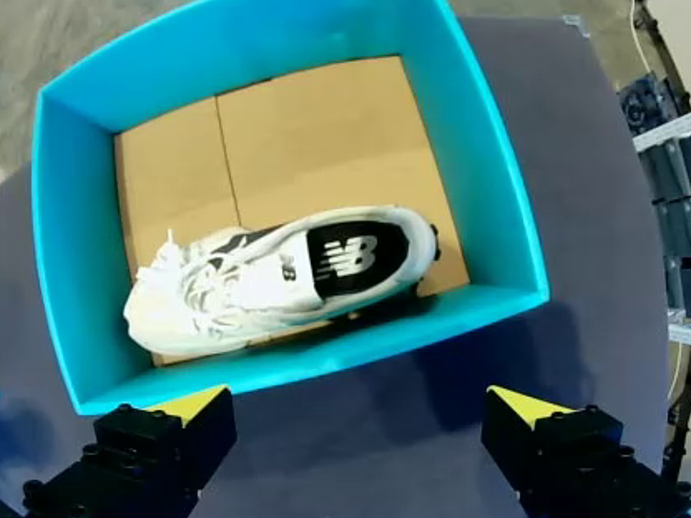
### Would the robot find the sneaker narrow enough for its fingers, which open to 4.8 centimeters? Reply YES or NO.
NO

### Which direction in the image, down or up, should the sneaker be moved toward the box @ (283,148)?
up

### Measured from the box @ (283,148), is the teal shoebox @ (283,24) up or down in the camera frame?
up

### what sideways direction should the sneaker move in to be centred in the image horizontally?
right

